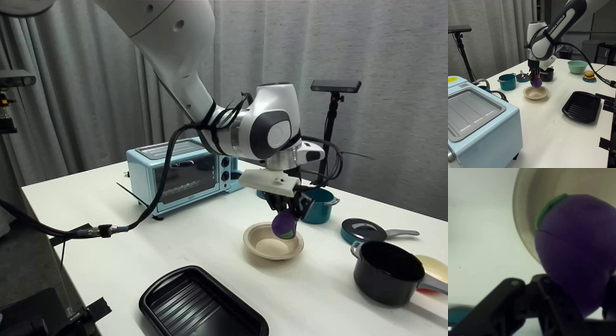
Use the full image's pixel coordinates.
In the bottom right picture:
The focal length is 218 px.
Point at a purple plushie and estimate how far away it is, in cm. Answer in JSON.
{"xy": [581, 234], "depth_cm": 12.6}
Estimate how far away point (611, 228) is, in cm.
13.0
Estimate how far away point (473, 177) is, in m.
0.221
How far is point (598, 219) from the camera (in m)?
0.130
